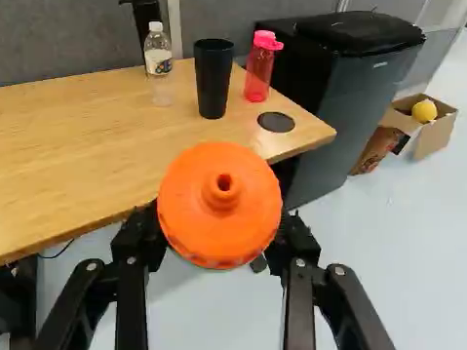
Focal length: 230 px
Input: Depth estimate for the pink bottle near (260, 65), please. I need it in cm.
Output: I'd say 57.5 centimetres.
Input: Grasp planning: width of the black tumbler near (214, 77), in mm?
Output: Maybe 73 millimetres.
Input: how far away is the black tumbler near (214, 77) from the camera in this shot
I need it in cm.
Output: That's 49.8 centimetres.
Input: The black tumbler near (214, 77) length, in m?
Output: 0.180 metres end to end.
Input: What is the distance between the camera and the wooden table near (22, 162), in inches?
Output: It's 17.9 inches away.
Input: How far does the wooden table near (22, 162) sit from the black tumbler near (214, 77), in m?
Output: About 0.423 metres apart.
